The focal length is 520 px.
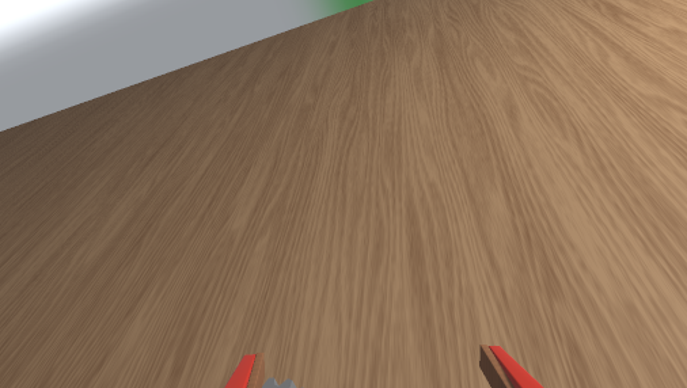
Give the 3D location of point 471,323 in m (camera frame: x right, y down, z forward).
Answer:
(0.044, 0.044, 0.180)

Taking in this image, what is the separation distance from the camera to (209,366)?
0.208 metres

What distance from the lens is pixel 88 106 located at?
79.0 centimetres

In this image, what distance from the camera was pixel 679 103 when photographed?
0.246 m

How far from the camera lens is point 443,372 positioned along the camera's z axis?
168mm

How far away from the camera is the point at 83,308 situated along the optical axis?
0.281 metres

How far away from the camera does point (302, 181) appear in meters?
0.318

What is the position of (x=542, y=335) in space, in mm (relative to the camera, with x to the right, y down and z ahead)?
(62, 44, 166)

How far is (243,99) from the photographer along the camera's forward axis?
0.518 m

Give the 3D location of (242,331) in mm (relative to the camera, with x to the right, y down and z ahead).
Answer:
(-42, 57, 219)

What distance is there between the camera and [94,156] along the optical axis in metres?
0.533

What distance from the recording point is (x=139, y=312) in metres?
0.258

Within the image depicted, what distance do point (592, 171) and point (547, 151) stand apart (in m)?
0.029
